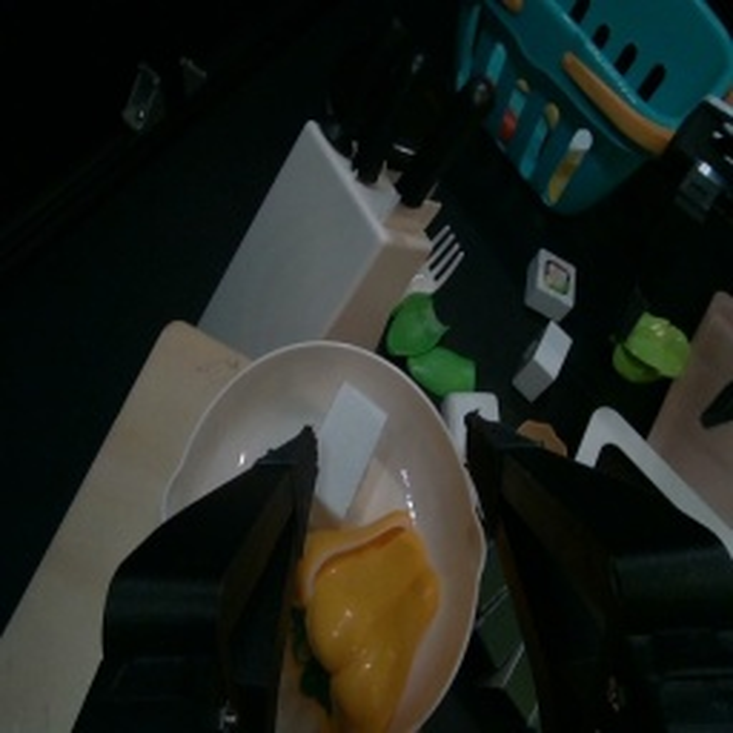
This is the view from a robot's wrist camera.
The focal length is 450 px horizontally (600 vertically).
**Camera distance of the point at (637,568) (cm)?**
Approximately 7.1 centimetres.

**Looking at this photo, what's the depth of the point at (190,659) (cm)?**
Close to 6.9 centimetres.

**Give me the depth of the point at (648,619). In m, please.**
0.070 metres or so.

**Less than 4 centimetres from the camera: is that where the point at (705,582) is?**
No.

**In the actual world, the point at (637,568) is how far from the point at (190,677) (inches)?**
It's about 2.8 inches.

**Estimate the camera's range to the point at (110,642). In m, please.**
That's 0.069 metres.

